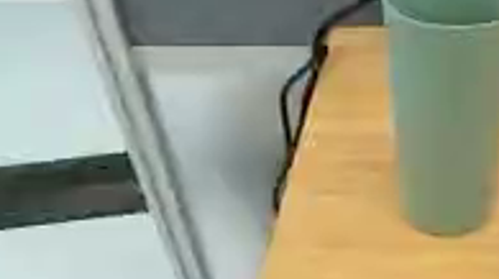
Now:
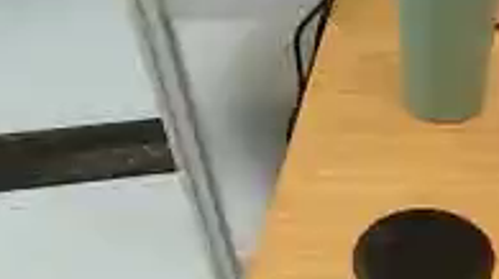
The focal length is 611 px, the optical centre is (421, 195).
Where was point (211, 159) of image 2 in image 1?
[191, 208]
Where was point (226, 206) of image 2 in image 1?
[209, 253]
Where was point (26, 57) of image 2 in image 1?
[11, 83]
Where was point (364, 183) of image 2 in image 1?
out of view
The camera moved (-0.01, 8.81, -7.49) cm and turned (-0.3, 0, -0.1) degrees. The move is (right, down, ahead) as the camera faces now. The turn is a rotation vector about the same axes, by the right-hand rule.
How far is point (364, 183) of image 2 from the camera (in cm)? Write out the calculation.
In image 1: out of view, so can't triangulate
Depth by eye ≈ 45.7 cm
